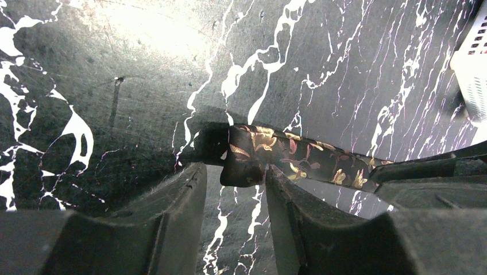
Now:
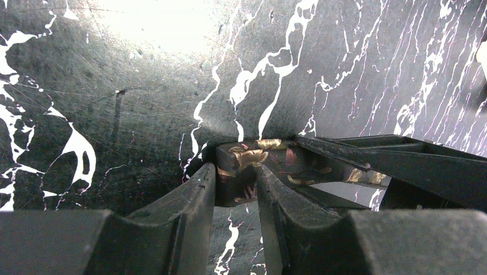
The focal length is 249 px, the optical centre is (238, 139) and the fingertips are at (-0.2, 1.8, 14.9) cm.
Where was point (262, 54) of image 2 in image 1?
[252, 50]
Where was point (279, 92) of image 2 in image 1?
[268, 87]
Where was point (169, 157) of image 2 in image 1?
[163, 144]
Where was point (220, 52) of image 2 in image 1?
[213, 46]
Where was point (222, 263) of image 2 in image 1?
[211, 251]
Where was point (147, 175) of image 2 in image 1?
[141, 160]
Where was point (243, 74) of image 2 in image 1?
[234, 68]
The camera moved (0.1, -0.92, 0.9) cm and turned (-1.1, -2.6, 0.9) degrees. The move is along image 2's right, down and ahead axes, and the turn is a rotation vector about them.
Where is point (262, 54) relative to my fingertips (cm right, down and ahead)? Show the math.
Same point in image 1: (252, 50)
Lens distortion: small
Corrected for the turn = (252, 50) rotated by (1.1, 2.6, -0.9) degrees = (262, 44)
Parallax in y = 44 - 54 = -10 px
Pixels from centre = 44 - 139 = -95 px
Depth = (focal length * move down - pixels from centre * move ahead) / parallax = (249 * (-0.92) - (-95) * 0.9) / (-10) = (-229.08 - (-85.5)) / (-10) = -143.58 / (-10) = 14.4 cm
Right of the camera = (x - centre x) * depth / focal length = (262 - 238) * 14.4 / 249 = 1.4 cm
Down from the camera = (y - centre y) * depth / focal length = (54 - 139) * 14.4 / 249 = -4.9 cm
Offset = (right, down, depth) - fingertips = (1.4, -4.9, 14.4) - (-0.2, 1.8, 14.9) = (1.6, -6.7, -0.5) cm
Between the fingers? no
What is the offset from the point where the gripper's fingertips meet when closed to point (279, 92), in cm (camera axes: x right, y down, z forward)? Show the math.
Same point in image 1: (268, 87)
Lens distortion: small
Corrected for the turn = (268, 87) rotated by (1.1, 2.6, -0.9) degrees = (279, 81)
Parallax in y = 81 - 92 = -11 px
Pixels from centre = 81 - 139 = -58 px
Depth = (focal length * move down - pixels from centre * move ahead) / parallax = (249 * (-0.92) - (-58) * 0.9) / (-11) = (-229.08 - (-52.2)) / (-11) = -176.88 / (-11) = 16.1 cm
Right of the camera = (x - centre x) * depth / focal length = (279 - 238) * 16.1 / 249 = 2.7 cm
Down from the camera = (y - centre y) * depth / focal length = (92 - 139) * 16.1 / 249 = -3.0 cm
Offset = (right, down, depth) - fingertips = (2.7, -3.0, 16.1) - (-0.2, 1.8, 14.9) = (2.9, -4.8, 1.2) cm
Between the fingers? no
